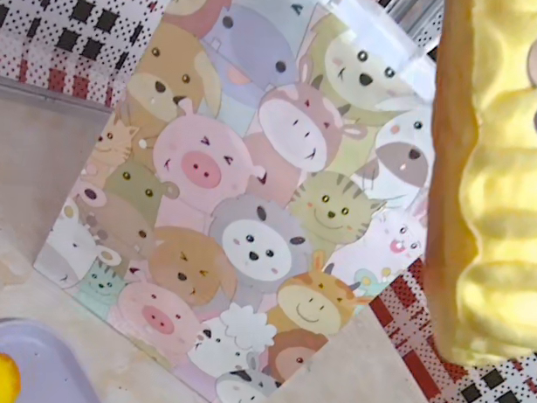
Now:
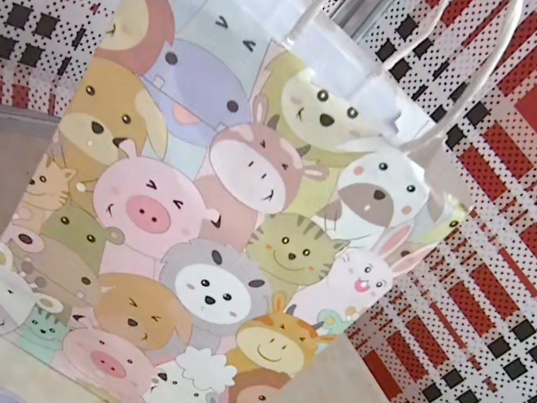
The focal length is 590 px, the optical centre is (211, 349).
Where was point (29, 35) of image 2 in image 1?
[90, 29]
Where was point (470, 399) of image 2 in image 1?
[510, 400]
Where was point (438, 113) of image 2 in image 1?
hidden
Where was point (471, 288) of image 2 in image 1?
hidden
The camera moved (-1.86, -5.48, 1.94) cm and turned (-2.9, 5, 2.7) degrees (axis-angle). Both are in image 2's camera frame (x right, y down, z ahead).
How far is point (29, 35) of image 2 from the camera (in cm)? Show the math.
Same point in image 1: (90, 29)
Lens distortion: small, but non-square pixels can throw off triangulation
Depth by eye ≈ 57.3 cm
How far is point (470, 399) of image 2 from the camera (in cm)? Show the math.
Same point in image 1: (510, 400)
Lens distortion: small
With the camera's turn undone = (510, 400) rotated by (2.9, -5, -2.7) degrees = (449, 356)
Parallax in y = 356 − 399 = -43 px
Pixels from centre = 356 − 349 = 7 px
Depth = (focal length × move down − pixels from centre × move ahead) ÷ parallax = (590 × (-5.48) − 7 × 1.94) ÷ (-43) = (-3233.2 − 13.58) ÷ (-43) = -3246.78 ÷ (-43) = 75.5 cm
